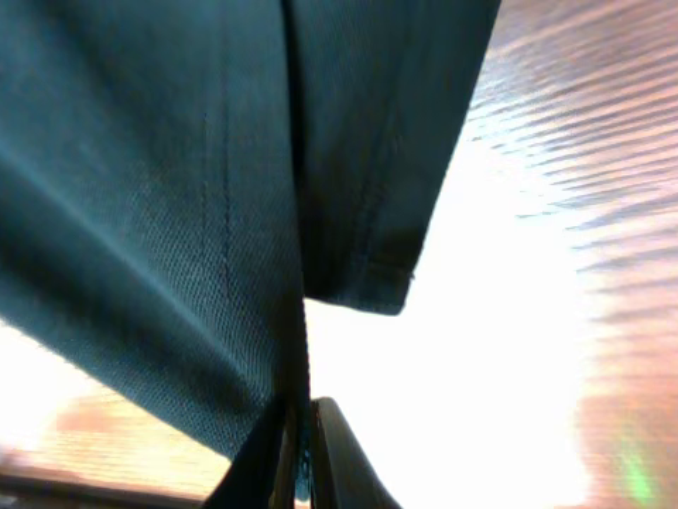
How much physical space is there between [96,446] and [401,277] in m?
0.29

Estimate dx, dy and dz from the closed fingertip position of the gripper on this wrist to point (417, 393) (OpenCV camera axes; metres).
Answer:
(0.041, 0.025, 0.103)

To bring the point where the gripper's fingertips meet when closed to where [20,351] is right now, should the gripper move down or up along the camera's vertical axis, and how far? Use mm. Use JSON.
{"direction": "down", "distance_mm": 24}

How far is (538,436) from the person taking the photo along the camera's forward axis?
197 millimetres

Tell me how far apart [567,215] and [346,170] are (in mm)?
63

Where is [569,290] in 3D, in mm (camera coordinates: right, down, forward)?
(72, 11, 149)

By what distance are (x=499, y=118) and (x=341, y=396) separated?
14.2 cm

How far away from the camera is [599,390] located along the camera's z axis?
0.17 meters

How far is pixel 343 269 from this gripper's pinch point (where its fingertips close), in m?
0.06

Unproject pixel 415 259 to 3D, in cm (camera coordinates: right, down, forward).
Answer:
(2.5, 0.2, 15.3)

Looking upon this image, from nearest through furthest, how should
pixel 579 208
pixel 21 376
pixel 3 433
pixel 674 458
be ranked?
pixel 579 208 → pixel 674 458 → pixel 21 376 → pixel 3 433

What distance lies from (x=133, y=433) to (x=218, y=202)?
0.23 m

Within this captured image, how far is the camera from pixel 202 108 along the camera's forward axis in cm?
12.9

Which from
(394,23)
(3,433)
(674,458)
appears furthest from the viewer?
(3,433)

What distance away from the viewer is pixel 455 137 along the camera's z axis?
0.13 metres

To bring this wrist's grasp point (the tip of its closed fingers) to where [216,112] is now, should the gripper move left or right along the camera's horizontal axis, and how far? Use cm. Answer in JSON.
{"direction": "left", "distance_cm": 2.7}

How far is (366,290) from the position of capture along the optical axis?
0.502ft

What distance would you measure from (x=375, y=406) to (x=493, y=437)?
52mm

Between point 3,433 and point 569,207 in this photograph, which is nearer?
point 569,207

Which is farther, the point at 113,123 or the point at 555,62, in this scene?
the point at 113,123

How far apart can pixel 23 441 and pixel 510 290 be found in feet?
1.33

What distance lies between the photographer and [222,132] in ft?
0.43

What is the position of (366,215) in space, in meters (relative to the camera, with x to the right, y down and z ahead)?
(0.008, -0.012, 0.138)

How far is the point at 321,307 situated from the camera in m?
0.18

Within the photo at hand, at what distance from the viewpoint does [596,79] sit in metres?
0.11

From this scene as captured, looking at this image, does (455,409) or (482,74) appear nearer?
(482,74)

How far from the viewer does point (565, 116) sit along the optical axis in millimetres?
118
